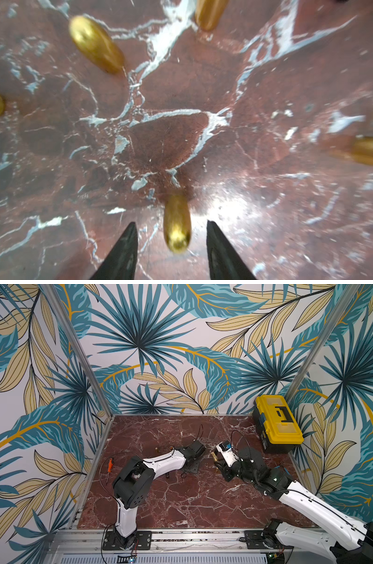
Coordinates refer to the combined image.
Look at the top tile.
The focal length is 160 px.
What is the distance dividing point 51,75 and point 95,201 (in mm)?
94

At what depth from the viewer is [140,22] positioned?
107 millimetres

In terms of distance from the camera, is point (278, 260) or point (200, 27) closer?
point (200, 27)

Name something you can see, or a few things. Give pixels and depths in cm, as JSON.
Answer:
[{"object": "rounded gold cap", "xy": [177, 225], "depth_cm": 9.1}]

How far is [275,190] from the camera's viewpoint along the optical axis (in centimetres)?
12.7

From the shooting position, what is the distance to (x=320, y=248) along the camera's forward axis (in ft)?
0.445

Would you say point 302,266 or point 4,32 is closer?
point 4,32

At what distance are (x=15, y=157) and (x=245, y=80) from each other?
0.597 ft

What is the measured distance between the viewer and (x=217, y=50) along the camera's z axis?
0.114 metres

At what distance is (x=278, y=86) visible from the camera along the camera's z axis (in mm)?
120

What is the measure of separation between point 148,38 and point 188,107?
54 mm

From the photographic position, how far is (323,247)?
0.445 ft

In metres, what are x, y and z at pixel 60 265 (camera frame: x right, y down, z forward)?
(-0.105, 0.097, 0.119)

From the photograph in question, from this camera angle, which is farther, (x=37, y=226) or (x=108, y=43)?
(x=37, y=226)

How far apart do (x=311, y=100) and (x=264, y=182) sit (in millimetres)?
65

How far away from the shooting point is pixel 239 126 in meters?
0.120

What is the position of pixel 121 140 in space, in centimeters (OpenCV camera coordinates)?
(-5.0, 0.0, 11.4)

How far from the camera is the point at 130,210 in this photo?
0.120 m
